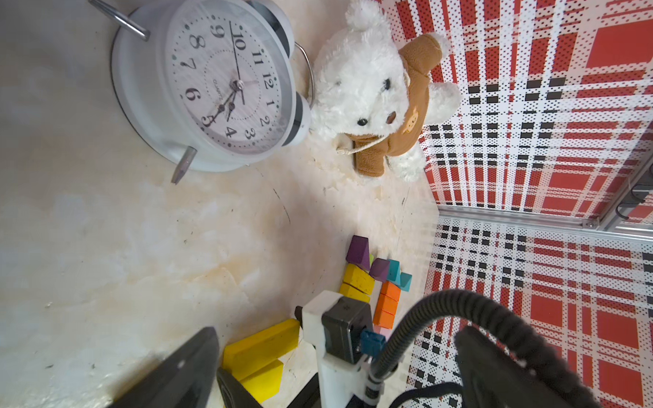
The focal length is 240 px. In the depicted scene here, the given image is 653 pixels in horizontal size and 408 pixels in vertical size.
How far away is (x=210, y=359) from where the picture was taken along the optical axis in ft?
0.310

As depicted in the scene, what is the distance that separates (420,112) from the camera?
1.182 ft

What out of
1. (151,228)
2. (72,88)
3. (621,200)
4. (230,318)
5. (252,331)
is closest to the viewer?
(72,88)

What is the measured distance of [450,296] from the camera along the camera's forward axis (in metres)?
0.090

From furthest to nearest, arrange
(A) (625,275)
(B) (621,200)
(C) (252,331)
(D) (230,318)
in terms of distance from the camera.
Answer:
(A) (625,275)
(B) (621,200)
(C) (252,331)
(D) (230,318)

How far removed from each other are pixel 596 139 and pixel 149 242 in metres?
0.761

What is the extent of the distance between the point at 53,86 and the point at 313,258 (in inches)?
10.53

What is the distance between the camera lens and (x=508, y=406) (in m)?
0.065

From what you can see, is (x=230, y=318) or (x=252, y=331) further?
(x=252, y=331)

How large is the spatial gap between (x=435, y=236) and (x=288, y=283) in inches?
30.90

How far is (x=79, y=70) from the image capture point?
14.6 cm

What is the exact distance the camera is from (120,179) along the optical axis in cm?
16.5

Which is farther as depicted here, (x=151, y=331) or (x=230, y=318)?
(x=230, y=318)

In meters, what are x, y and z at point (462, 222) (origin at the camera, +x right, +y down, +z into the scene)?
(0.510, 0.066, 0.901)

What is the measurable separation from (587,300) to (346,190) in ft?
2.598

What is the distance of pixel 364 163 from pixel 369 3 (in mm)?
179

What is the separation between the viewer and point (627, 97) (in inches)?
15.47

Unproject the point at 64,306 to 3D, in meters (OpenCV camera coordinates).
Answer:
(-0.153, 0.056, 0.151)

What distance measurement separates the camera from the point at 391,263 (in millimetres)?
523

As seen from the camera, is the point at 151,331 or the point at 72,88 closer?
the point at 72,88

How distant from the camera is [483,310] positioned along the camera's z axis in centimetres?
7.8

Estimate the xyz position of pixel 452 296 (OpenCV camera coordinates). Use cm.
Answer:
(4.7, 3.2, 8.9)

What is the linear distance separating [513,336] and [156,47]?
0.196 m
